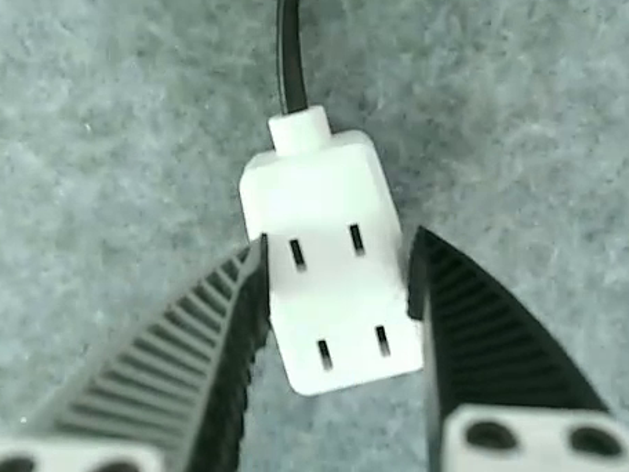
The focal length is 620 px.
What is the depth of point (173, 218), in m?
0.138
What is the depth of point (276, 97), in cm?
13.3
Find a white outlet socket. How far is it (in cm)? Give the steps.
Pixel: (328, 269)
Edge pixels: (292, 113), (364, 383)
Apparent size = sqrt((364 - 292)^2 + (383 - 113)^2) = 279 px
Actual size ≈ 5.3 cm
Depth = focal length * actual size / apparent size = 620 * 5.3 / 279 = 11.8 cm
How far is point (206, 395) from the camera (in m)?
0.082
